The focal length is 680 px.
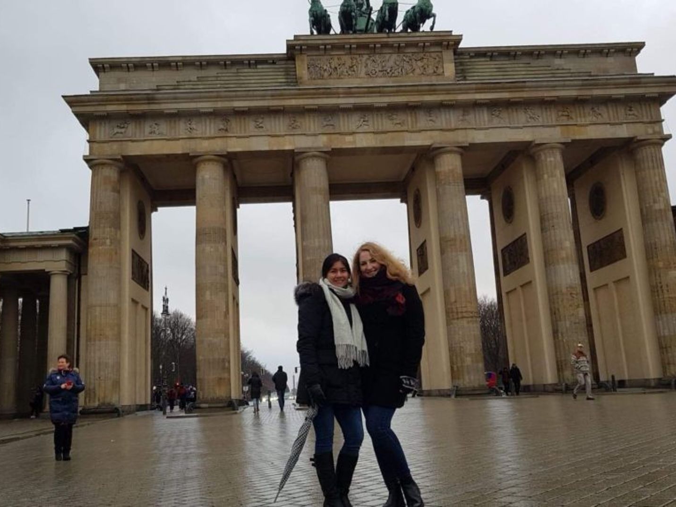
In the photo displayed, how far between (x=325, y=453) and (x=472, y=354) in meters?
26.6

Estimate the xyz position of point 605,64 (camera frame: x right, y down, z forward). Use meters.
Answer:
(13.80, -9.76, 35.48)

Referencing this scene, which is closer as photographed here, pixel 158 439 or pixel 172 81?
pixel 158 439

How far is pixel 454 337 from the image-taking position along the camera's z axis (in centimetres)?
3114

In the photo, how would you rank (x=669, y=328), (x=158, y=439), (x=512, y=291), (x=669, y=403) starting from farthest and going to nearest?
(x=512, y=291)
(x=669, y=328)
(x=669, y=403)
(x=158, y=439)

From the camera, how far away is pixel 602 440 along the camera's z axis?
9.27 m

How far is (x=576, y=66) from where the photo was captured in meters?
35.3

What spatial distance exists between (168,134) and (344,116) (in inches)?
330

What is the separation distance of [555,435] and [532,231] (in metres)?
24.9

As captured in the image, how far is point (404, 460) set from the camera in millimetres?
5080

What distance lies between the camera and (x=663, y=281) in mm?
31615

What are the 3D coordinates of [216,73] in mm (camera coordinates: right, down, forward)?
(-6064, -8983, 33797)

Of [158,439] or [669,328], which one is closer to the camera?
[158,439]

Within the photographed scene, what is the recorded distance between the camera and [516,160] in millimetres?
35773

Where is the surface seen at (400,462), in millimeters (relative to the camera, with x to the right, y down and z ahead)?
(457, 1536, 5005)

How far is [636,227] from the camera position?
33465 mm

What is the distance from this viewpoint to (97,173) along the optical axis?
102 ft

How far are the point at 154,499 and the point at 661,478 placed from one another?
4.53m

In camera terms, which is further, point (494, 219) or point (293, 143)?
point (494, 219)

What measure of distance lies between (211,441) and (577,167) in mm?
31092

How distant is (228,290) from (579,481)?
26.8m

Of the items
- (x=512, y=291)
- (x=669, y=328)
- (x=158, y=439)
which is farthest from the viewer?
(x=512, y=291)

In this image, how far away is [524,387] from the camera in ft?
117
